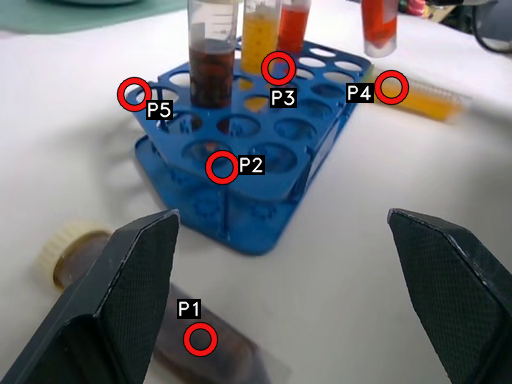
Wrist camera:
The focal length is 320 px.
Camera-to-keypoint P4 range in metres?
0.354 meters

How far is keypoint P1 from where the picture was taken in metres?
0.126 meters

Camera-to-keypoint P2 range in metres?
0.173 meters

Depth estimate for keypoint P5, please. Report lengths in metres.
0.217 meters

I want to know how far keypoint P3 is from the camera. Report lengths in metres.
0.282 meters

